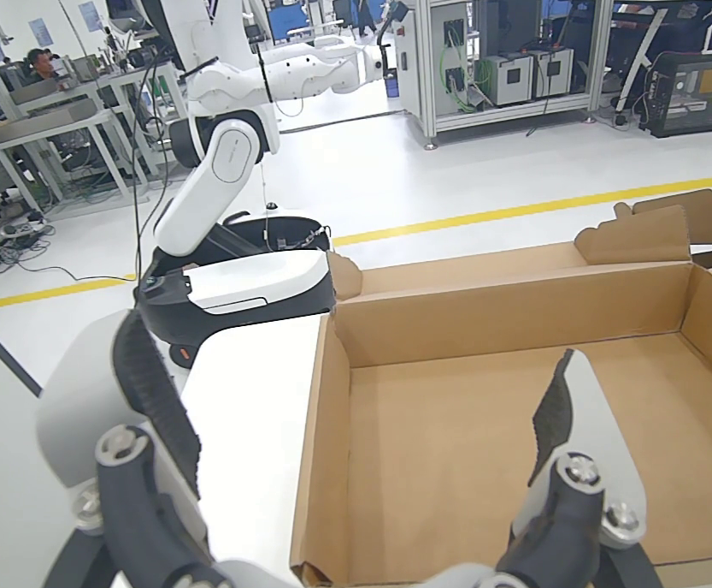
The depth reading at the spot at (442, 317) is 1.2 feet.
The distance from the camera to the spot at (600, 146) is 8.3 feet.
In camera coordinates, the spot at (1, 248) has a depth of 9.6 feet.
